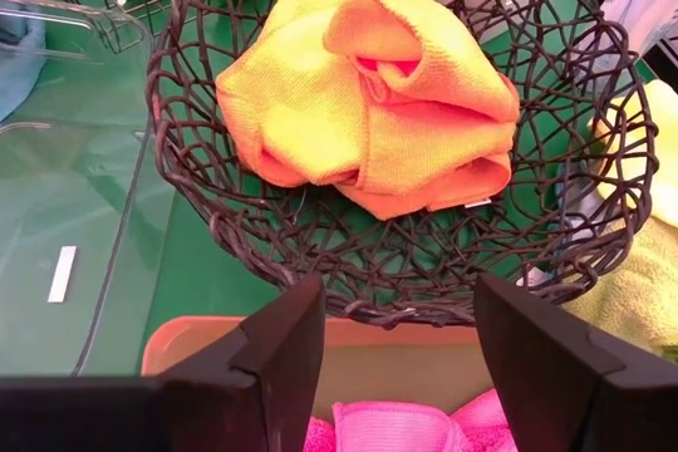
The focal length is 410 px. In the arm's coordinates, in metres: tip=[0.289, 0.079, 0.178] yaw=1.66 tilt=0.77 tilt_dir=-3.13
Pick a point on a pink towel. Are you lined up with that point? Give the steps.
Pink towel: pixel (403, 428)
Going straight down, the gripper lands at: (358, 359)
Offset right in the picture ~ 0.026 m
Offset up in the picture ~ -0.043 m
Picture right, in the arm's axes = (cos(yaw), sin(yaw)) = (cos(1.66), sin(1.66)) = (-0.089, 0.996)
Picture up, in the arm's axes = (-sin(yaw), cos(yaw)) = (-0.996, -0.089)
Move = offset right * picture right + offset up * picture up = 0.026 * (-0.089, 0.996) + (-0.043) * (-0.996, -0.089) = (0.041, 0.030) m
Goal = tip + move = (0.289, 0.079) + (0.041, 0.030) = (0.330, 0.109) m
Length of the move = sqrt(0.041**2 + 0.030**2) = 0.051 m
Lined up (within 0.02 m)? 0.051 >= 0.02, so no
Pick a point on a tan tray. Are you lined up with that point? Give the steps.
Tan tray: pixel (378, 352)
Going straight down, the gripper lands at: (358, 359)
Offset right in the picture ~ 0.014 m
Offset up in the picture ~ 0.006 m
Picture right, in the arm's axes = (cos(yaw), sin(yaw)) = (cos(1.66), sin(1.66)) = (-0.089, 0.996)
Picture up, in the arm's axes = (-sin(yaw), cos(yaw)) = (-0.996, -0.089)
Move = offset right * picture right + offset up * picture up = 0.014 * (-0.089, 0.996) + 0.006 * (-0.996, -0.089) = (-0.007, 0.013) m
Goal = tip + move = (0.289, 0.079) + (-0.007, 0.013) = (0.282, 0.092) m
Length of the move = sqrt((-0.007)**2 + 0.013**2) = 0.015 m
Lined up (within 0.02 m)? 0.015 < 0.02, so yes
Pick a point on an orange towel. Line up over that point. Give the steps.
Orange towel: pixel (365, 101)
Going straight down, the gripper lands at: (358, 359)
Offset right in the picture ~ -0.003 m
Offset up in the picture ~ 0.147 m
Picture right, in the arm's axes = (cos(yaw), sin(yaw)) = (cos(1.66), sin(1.66)) = (-0.089, 0.996)
Picture up, in the arm's axes = (-sin(yaw), cos(yaw)) = (-0.996, -0.089)
Move = offset right * picture right + offset up * picture up = -0.003 * (-0.089, 0.996) + 0.147 * (-0.996, -0.089) = (-0.146, -0.016) m
Goal = tip + move = (0.289, 0.079) + (-0.146, -0.016) = (0.143, 0.063) m
Length of the move = sqrt((-0.146)**2 + (-0.016)**2) = 0.147 m
Lined up before the move (within 0.02 m)? 0.147 >= 0.02, so no
